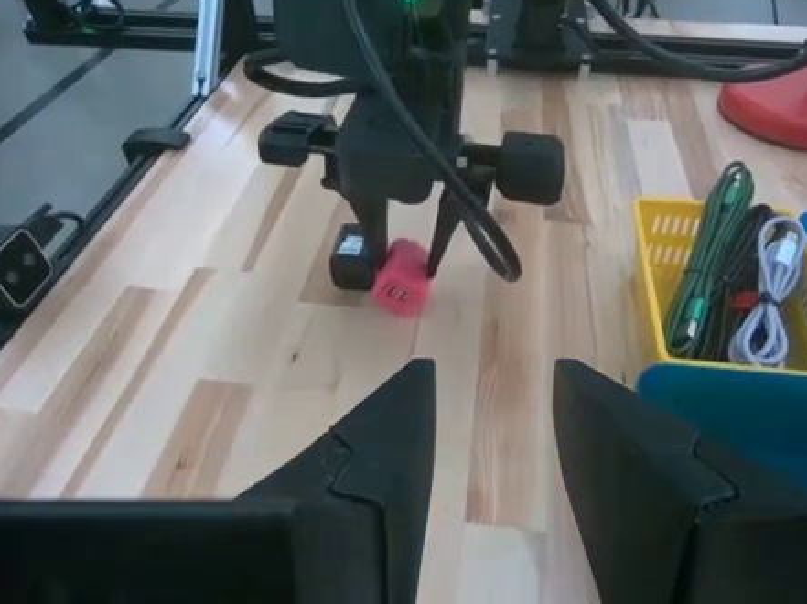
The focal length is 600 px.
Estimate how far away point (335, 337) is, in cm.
40.3
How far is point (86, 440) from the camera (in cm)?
34.4
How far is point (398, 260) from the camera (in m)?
0.41
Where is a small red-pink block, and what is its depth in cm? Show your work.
Location: (403, 280)
Endpoints: (390, 312), (421, 246)
Apparent size = √((421 - 390)² + (312 - 246)²) = 73 px
True size ≈ 5.1 cm
Depth = focal length × true size / apparent size = 600 × 5.1 / 73 = 41.9 cm
